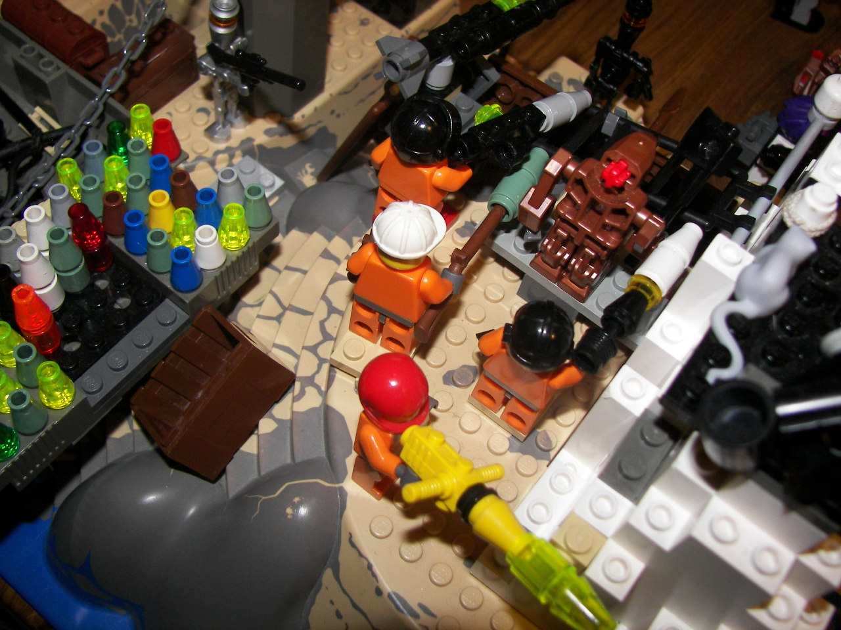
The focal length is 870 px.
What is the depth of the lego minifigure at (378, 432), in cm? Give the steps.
Edge pixels: (389, 352), (379, 498)
Actual size ≈ 2.9 cm
Apparent size = √((389 − 379)² + (498 − 352)²) = 146 px
Depth = focal length × actual size / apparent size = 870 × 2.9 / 146 = 17.3 cm
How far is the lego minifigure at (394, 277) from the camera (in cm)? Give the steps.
Edge pixels: (401, 201), (401, 353)
Actual size ≈ 3.3 cm
Apparent size = 353 − 201 = 152 px
Depth = focal length × actual size / apparent size = 870 × 3.3 / 152 = 18.9 cm
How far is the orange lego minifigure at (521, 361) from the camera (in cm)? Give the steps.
Edge pixels: (567, 314), (478, 407)
Actual size ≈ 2.7 cm
Apparent size = √((567 − 478)² + (407 − 314)²) = 129 px
Depth = focal length × actual size / apparent size = 870 × 2.7 / 129 = 18.2 cm
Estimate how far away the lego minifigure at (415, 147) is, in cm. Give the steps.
Edge pixels: (419, 92), (420, 204)
Actual size ≈ 2.6 cm
Apparent size = √((420 − 419)² + (204 − 92)²) = 112 px
Depth = focal length × actual size / apparent size = 870 × 2.6 / 112 = 20.2 cm
